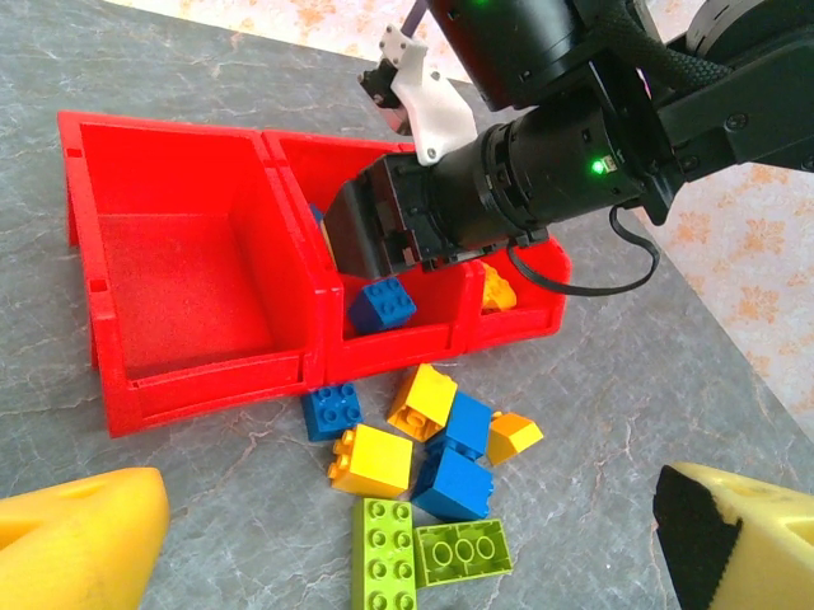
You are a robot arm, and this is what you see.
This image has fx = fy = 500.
In a y-up frame laid over the photo, is the y component of the offset vector from the blue brick @ (x=332, y=412) toward the studs-up green brick @ (x=383, y=585) positive or negative?
[A] positive
[B] negative
B
Cropping slivers off the image's upper edge, which object is lost sooner, the blue brick @ (x=332, y=412) or the studs-up green brick @ (x=383, y=585)?
[A] the studs-up green brick
[B] the blue brick
B
To push the blue brick @ (x=332, y=412) toward the gripper, which side of it should your hand go on, left or right, as seen from the camera?
[A] right
[B] left
B
